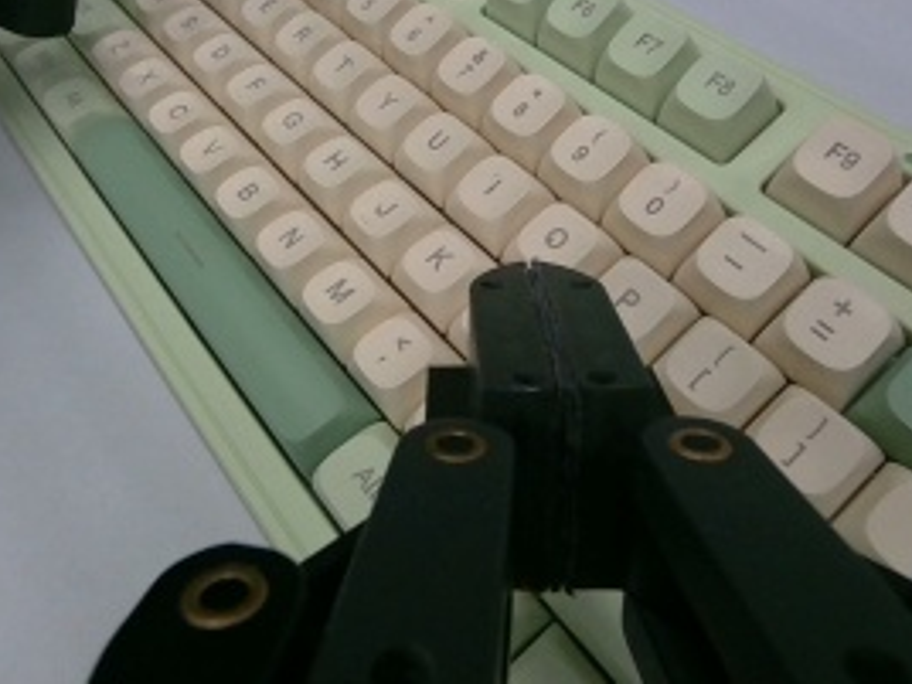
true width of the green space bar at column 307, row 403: 1.6 centimeters
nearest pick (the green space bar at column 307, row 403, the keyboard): the green space bar
